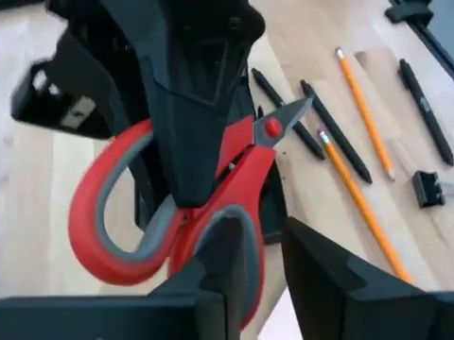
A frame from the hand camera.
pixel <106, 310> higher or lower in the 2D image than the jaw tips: Lower.
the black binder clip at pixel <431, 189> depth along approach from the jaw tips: 16 cm.
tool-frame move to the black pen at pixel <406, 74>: 19 cm right, 4 cm up and 27 cm forward.
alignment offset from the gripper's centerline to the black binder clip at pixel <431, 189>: 17 cm right and 5 cm down.
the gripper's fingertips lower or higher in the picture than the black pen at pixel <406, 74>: Lower.
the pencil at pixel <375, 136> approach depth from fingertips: 21 cm.
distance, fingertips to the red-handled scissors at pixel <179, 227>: 3 cm.
